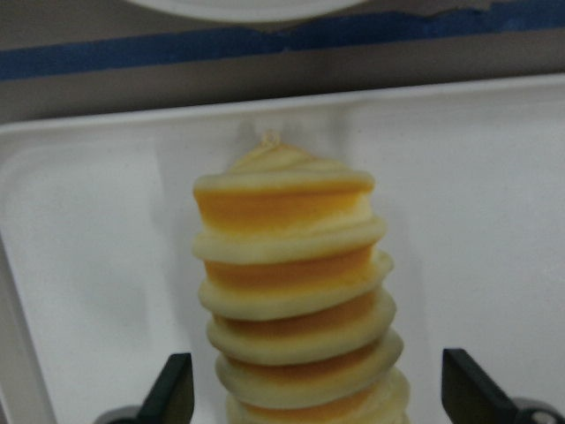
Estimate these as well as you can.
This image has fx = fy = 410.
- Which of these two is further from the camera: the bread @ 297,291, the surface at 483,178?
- The surface at 483,178
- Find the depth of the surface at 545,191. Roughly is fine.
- 15 centimeters
